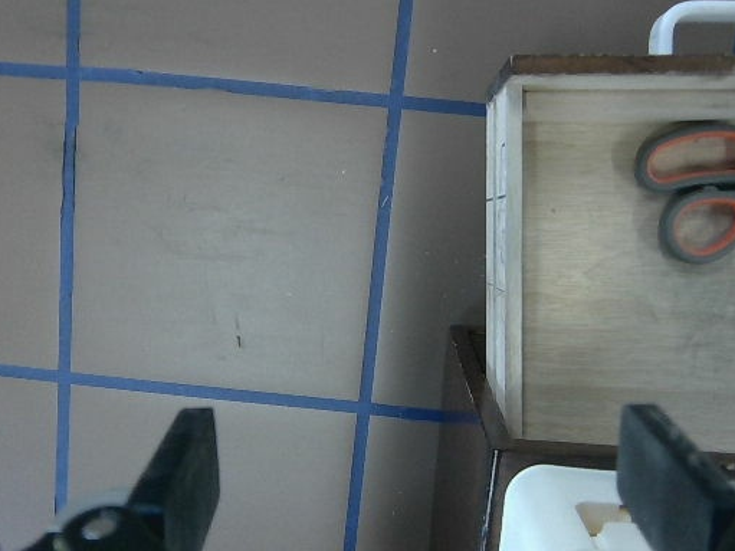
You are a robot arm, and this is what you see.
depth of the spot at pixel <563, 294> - 386 mm.
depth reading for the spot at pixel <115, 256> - 516 mm.
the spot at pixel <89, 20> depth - 483 mm.
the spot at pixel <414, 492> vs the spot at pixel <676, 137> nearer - The spot at pixel <676, 137>.
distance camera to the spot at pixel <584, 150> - 382 mm.
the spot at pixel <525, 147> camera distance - 383 mm.
